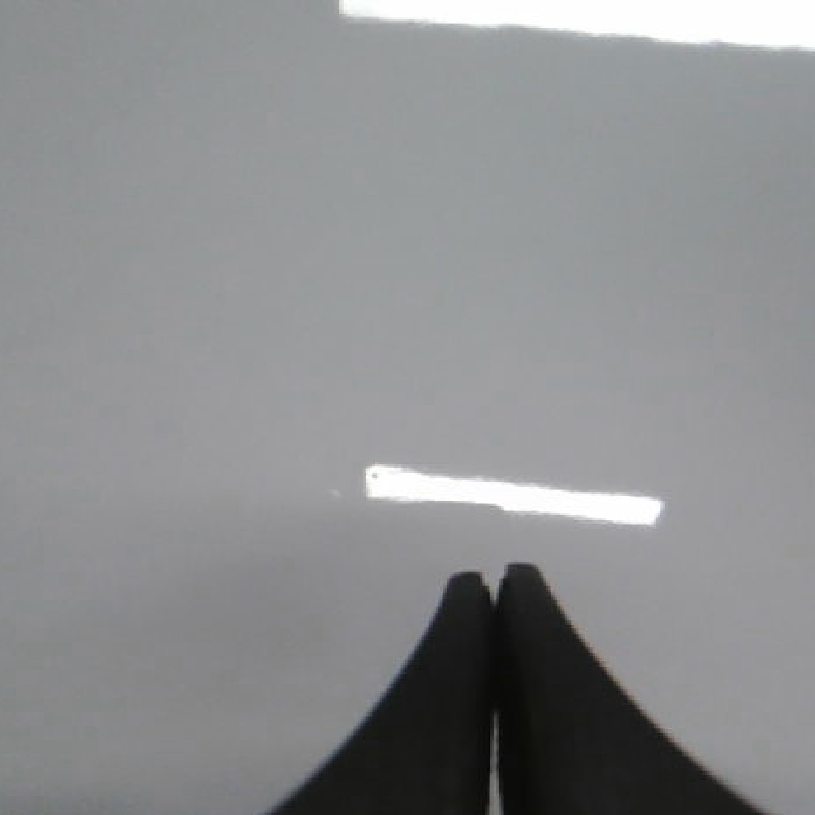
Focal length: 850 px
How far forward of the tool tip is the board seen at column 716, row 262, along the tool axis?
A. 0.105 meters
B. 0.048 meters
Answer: A
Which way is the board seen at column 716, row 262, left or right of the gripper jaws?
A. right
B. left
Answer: A
